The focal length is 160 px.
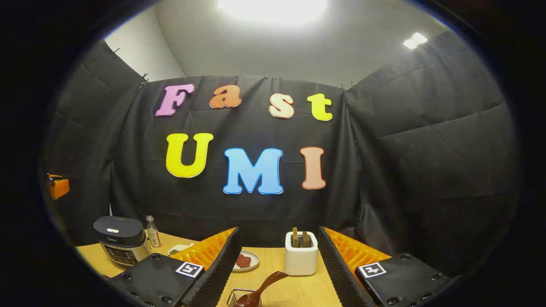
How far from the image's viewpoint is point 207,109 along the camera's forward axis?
1060 mm

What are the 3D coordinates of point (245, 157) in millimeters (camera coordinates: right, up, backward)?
(-176, -27, -988)

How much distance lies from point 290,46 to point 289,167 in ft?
7.472

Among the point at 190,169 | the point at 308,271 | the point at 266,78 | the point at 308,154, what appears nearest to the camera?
the point at 308,271

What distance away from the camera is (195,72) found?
2667 millimetres

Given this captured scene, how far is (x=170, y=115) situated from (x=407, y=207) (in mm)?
1658

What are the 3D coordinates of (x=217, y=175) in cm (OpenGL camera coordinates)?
(-34.6, -15.2, -93.0)

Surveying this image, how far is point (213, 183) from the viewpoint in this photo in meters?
0.912

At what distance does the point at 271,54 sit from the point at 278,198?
257.4 centimetres

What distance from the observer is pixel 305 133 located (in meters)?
1.097

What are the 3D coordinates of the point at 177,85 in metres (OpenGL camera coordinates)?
(-0.854, 0.690, -1.085)

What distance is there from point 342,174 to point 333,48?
7.426ft

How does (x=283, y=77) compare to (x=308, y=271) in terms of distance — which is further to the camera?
(x=283, y=77)

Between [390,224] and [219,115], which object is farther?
[219,115]

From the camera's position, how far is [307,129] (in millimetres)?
1108

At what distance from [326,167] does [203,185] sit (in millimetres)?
821

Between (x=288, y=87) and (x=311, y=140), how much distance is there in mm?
571

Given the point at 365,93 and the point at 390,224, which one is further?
the point at 365,93

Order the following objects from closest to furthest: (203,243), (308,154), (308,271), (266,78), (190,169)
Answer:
1. (203,243)
2. (308,271)
3. (190,169)
4. (308,154)
5. (266,78)

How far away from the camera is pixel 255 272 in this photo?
45.6 centimetres

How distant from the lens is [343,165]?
3.333ft

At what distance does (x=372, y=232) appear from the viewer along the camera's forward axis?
0.684 meters

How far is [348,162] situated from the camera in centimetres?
101.2
